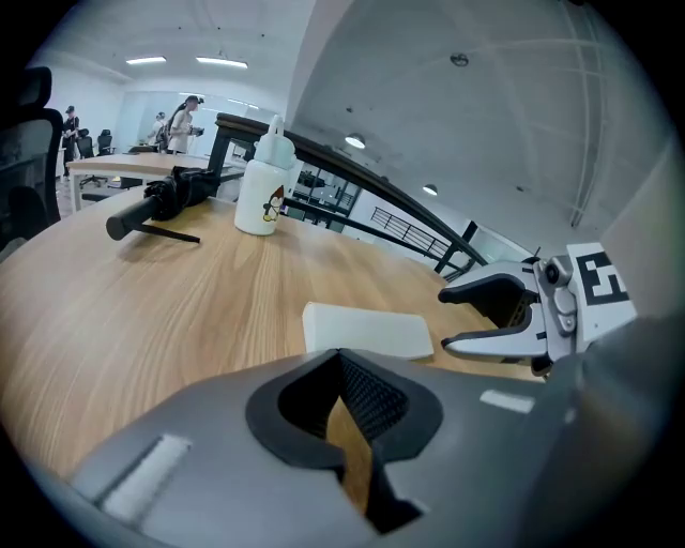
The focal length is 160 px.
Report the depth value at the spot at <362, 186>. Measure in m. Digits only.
0.650

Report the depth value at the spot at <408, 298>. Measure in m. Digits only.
0.333

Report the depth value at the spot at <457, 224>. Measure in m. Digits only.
4.489

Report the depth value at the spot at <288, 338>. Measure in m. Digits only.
0.142

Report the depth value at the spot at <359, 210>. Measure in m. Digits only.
5.668

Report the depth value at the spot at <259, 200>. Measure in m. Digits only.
0.257

